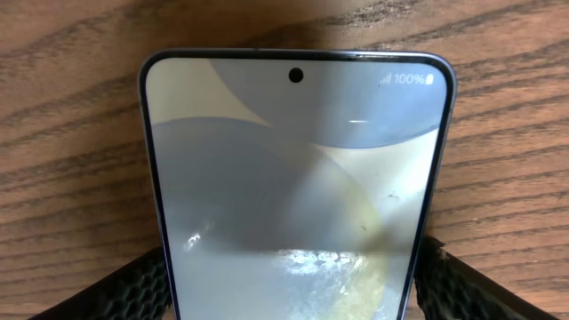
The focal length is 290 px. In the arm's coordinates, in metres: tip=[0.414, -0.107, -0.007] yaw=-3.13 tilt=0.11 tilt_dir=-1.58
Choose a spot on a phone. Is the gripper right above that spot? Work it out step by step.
Phone: pixel (295, 134)
Where the gripper would land: (282, 262)
Error right in the image: about 0.004 m
Error up in the image: about 0.046 m
Image right, in the arm's axes = (cos(yaw), sin(yaw)) = (cos(-3.13), sin(-3.13)) = (-1.000, -0.012)
Image up, in the arm's axes = (-sin(yaw), cos(yaw)) = (0.012, -1.000)
Move = error right * image right + error up * image up = 0.004 * (-1.000, -0.012) + 0.046 * (0.012, -1.000) = (-0.003, -0.046) m
Target = tip + move = (0.414, -0.107) + (-0.003, -0.046) = (0.411, -0.153) m
Length of the move = sqrt((-0.003)^2 + (-0.046)^2) = 0.046 m
Lined up (within 0.02 m)? 0.046 >= 0.02, so no
